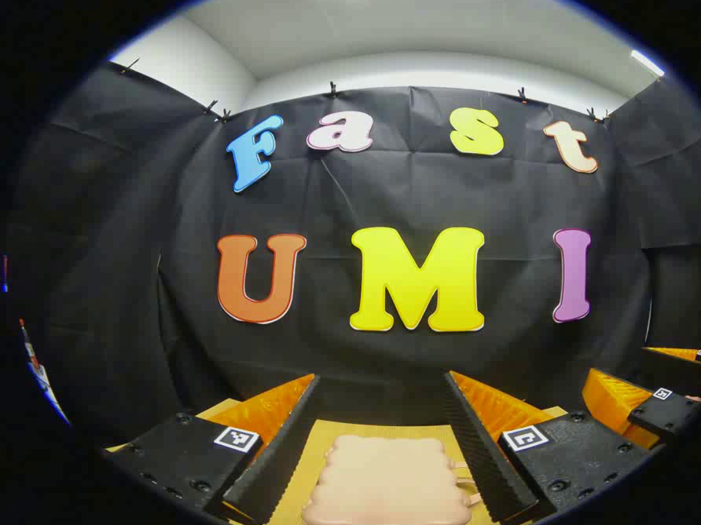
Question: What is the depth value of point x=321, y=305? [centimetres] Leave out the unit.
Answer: 63.5

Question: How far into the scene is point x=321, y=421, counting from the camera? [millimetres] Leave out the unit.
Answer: 561

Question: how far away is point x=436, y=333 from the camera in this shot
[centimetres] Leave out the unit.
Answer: 56.3

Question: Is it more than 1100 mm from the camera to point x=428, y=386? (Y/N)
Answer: N

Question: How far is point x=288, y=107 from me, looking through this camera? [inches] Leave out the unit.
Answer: 31.3

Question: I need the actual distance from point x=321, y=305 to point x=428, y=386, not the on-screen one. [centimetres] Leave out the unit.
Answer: 37.1

